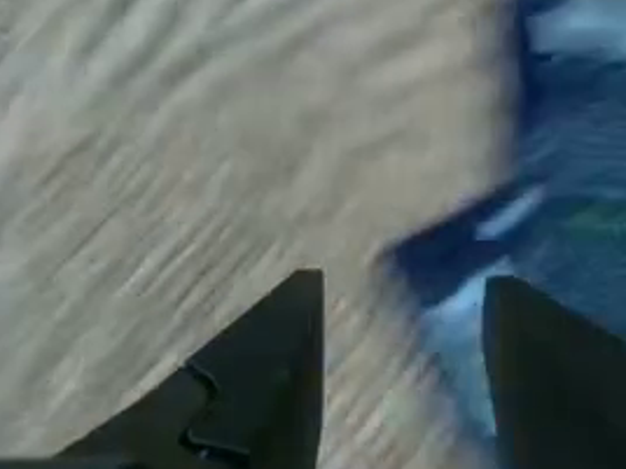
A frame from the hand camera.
Q1. Which is further into the scene, the surface at (351, 320) or the surface at (234, 360)?
A1. The surface at (351, 320).

Q2. Along the viewing direction, how far away is the surface at (351, 169)?
A2. I'd say 18.6 cm.

Q3. I'm checking: the surface at (209, 327) further than 10 cm from the camera? Return a boolean.
A3. true

Q4. Find the distance between the surface at (38, 320) and the camera.
A4. It's about 16.6 cm away.

Q5. What's the range from the camera to the surface at (78, 297)?
A5. 16.9 cm or so.

Q6. I'm checking: the surface at (414, 451) further than 30 cm from the camera? Return a boolean.
A6. false

